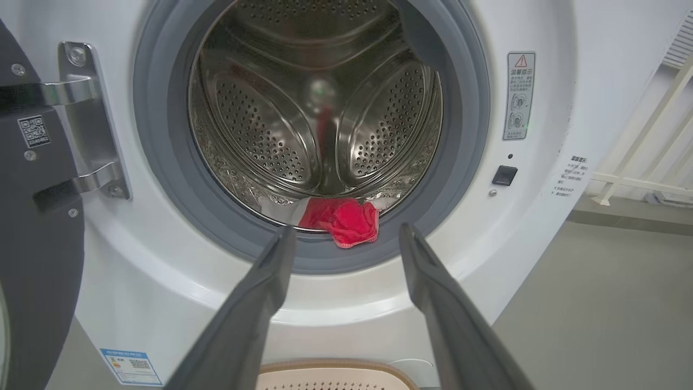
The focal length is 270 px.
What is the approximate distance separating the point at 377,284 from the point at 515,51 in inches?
11.62

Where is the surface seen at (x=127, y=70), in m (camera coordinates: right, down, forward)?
(-0.176, -0.111, 0.202)

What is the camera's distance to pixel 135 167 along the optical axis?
244mm

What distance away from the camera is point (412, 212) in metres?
0.33

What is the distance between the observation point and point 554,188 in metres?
0.27

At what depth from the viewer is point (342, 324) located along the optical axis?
1.244 ft

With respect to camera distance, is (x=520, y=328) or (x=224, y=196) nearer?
(x=224, y=196)

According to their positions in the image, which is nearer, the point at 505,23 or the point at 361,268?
the point at 505,23

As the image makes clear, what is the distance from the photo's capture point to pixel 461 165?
0.28 meters

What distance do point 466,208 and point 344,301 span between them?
8.25 inches

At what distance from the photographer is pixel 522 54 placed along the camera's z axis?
215 millimetres

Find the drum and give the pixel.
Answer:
(260, 124)

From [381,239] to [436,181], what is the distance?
10.0cm

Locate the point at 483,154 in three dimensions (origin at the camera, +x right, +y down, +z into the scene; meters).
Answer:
(0.143, -0.056, 0.273)

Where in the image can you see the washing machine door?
(38, 259)

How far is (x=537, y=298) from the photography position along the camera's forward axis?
0.89 metres

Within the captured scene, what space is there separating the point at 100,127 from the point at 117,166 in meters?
0.04

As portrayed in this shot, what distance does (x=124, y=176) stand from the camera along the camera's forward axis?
0.799ft

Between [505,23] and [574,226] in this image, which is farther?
[574,226]
